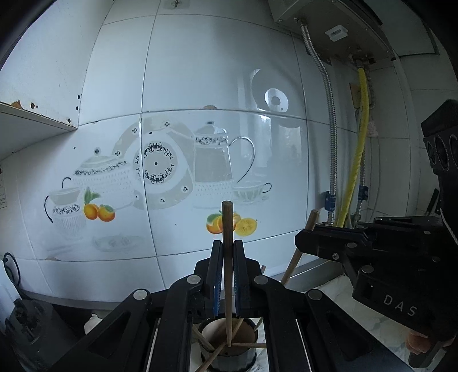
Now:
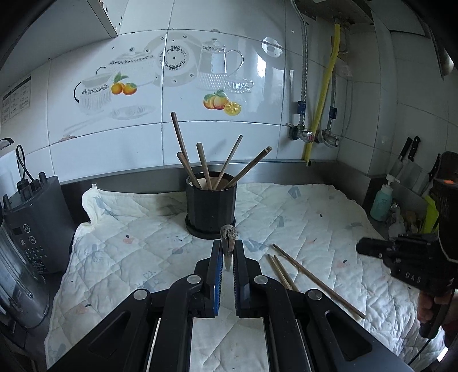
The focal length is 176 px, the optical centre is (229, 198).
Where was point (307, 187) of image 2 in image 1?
[334, 283]
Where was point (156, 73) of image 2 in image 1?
[136, 190]
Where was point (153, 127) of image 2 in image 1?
[148, 261]
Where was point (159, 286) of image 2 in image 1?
out of view
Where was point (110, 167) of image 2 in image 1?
[107, 297]
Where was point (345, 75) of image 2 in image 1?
[370, 135]
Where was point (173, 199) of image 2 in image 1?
hidden
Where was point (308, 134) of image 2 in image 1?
hidden
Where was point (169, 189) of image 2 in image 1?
hidden
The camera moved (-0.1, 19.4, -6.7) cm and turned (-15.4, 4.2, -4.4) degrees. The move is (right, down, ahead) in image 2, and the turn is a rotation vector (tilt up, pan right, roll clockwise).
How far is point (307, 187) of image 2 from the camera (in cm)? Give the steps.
In image 1: (334, 283)
Lens distortion: too large to triangulate
Depth by eye ≈ 55.5 cm
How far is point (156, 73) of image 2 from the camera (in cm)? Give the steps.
In image 1: (136, 190)
Lens distortion: too large to triangulate
Depth by eye ≈ 30.3 cm
